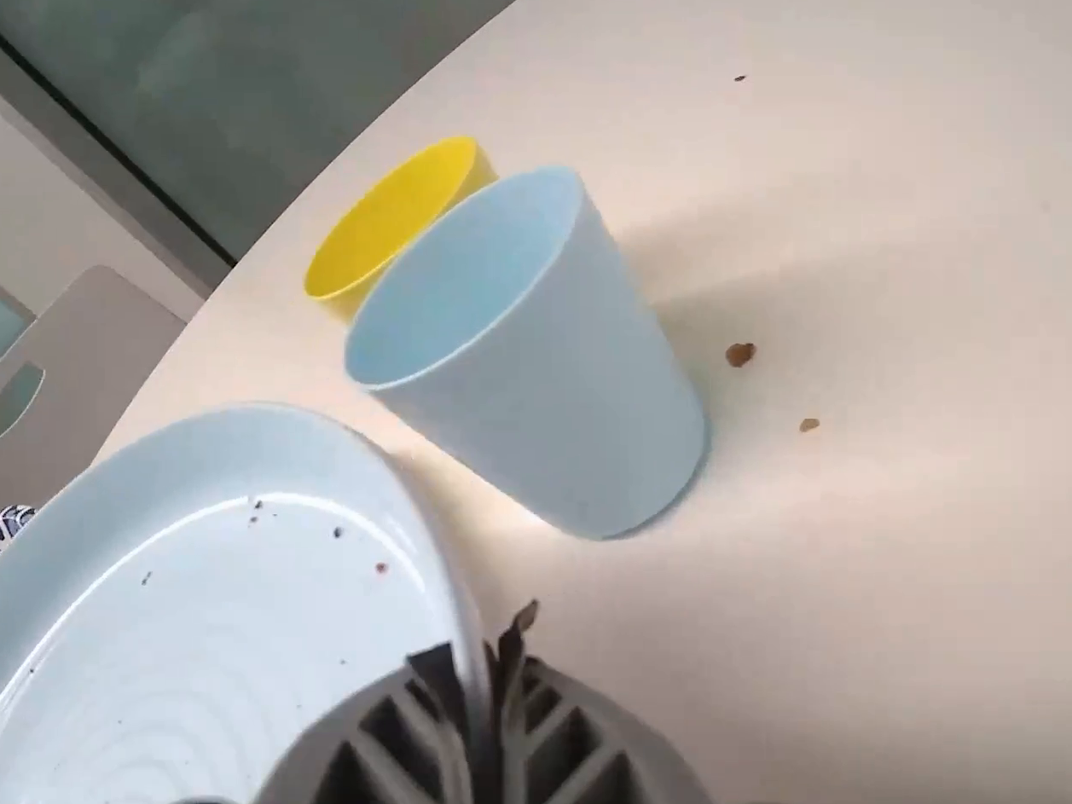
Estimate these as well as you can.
the light-blue cup near (x=537, y=368) width (real)	6 centimetres
distance camera to the light-blue plate near (x=133, y=735)	20 centimetres
approx. length of the light-blue cup near (x=537, y=368)	10 centimetres
